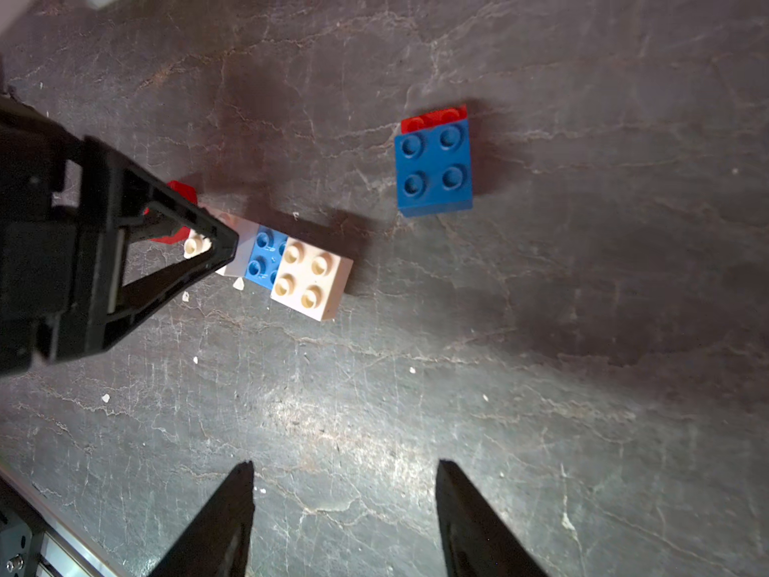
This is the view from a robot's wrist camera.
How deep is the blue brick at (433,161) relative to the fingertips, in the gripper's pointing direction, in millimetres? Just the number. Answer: 93
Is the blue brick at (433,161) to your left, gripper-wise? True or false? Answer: false
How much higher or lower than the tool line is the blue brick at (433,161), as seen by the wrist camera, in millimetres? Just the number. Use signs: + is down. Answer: -71
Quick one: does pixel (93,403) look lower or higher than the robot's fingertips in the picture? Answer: higher
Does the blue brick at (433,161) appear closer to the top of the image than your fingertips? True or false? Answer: true
